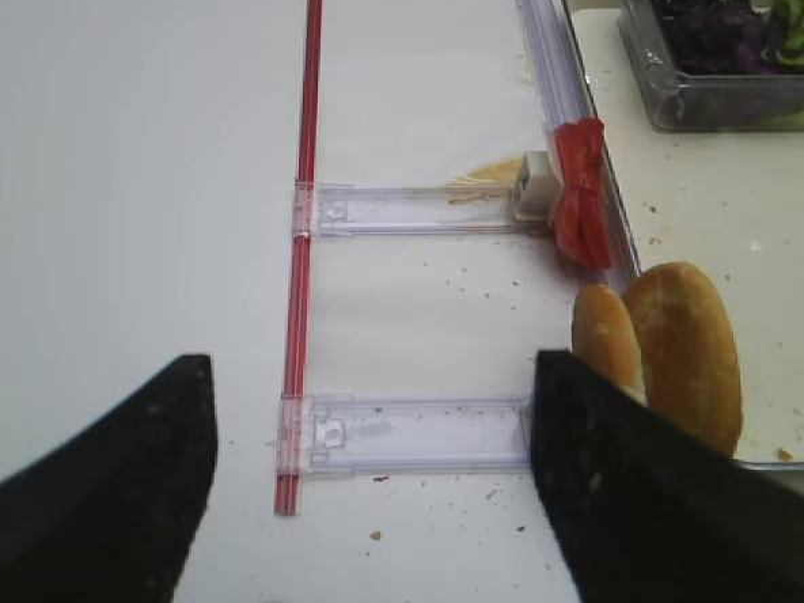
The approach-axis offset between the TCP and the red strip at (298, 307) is 230 mm.
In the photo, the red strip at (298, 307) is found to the left of the gripper.
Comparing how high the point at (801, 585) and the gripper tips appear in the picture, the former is lower.
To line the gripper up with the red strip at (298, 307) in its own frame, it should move 39 mm to the left and 97 mm down.
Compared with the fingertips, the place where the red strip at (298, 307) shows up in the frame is higher.
